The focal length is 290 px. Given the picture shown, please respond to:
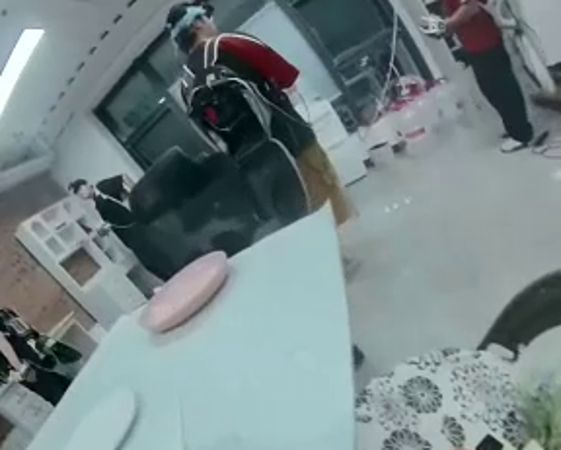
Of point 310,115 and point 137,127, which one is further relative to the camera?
point 137,127

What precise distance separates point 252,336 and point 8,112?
12.486ft

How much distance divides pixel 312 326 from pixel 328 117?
9.407 feet

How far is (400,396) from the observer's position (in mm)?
515

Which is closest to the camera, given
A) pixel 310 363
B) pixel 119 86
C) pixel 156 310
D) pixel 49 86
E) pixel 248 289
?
pixel 310 363

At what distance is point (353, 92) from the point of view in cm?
344.2

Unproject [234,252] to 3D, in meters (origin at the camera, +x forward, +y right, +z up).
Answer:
(1.117, -0.168, -0.099)

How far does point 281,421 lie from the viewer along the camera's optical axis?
0.218 m

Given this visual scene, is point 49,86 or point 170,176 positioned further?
point 49,86

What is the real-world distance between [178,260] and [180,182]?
1.010 feet

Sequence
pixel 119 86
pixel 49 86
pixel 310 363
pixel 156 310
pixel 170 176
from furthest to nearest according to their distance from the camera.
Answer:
1. pixel 119 86
2. pixel 49 86
3. pixel 170 176
4. pixel 156 310
5. pixel 310 363

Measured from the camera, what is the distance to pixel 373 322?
1.350 meters

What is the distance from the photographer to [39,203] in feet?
10.729

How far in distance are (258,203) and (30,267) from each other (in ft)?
10.671

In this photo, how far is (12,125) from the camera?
105.43 inches

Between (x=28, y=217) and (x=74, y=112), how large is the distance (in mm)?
1548

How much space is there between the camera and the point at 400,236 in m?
1.880

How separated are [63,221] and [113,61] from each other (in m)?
2.099

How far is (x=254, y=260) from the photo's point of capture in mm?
600

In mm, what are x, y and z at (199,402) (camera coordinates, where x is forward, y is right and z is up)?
(287, -85, -201)

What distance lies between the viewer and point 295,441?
0.195 metres

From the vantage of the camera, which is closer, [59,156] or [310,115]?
[310,115]

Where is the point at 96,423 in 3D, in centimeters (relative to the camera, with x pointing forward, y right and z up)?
(32.0, -27.6, -30.0)
